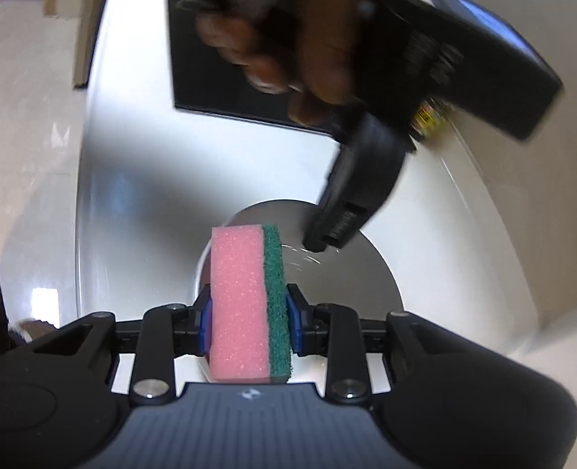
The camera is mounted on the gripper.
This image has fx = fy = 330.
sponge position in the image	(247, 303)
the surface at (476, 404) range from camera	2 inches.
viewer distance to the surface at (165, 427)	2 inches.
